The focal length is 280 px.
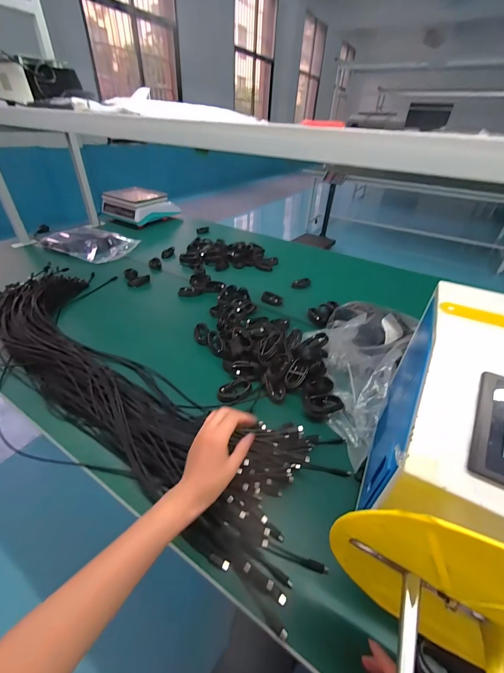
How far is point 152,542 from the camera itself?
301mm

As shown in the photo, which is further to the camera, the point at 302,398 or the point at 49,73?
the point at 49,73

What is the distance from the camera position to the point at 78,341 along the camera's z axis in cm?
68.8

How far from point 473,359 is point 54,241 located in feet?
4.399

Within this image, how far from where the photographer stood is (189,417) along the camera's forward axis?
1.706 feet

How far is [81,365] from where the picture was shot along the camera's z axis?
0.564 metres

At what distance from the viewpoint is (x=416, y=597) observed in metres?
0.230

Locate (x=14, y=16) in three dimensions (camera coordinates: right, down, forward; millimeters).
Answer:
(-777, -1043, 912)

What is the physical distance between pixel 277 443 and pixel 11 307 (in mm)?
767

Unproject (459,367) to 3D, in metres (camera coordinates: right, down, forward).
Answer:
(0.212, 0.031, 0.285)

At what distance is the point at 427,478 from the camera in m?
0.242

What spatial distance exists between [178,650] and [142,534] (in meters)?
0.425

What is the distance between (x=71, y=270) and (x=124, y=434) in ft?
2.450

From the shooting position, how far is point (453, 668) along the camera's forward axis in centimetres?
29.8

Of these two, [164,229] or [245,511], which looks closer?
[245,511]

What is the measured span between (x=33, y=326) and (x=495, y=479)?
0.870 m

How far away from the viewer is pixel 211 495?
13.34 inches

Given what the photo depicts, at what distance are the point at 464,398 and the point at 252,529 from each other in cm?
32.6

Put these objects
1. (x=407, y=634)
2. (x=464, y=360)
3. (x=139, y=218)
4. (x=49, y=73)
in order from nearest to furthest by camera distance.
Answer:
(x=407, y=634), (x=464, y=360), (x=49, y=73), (x=139, y=218)

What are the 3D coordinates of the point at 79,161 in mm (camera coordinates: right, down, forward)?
(-724, -735, 1173)

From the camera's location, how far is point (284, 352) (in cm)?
64.9

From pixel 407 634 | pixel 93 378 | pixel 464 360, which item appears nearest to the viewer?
pixel 407 634

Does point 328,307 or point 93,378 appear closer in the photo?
point 93,378
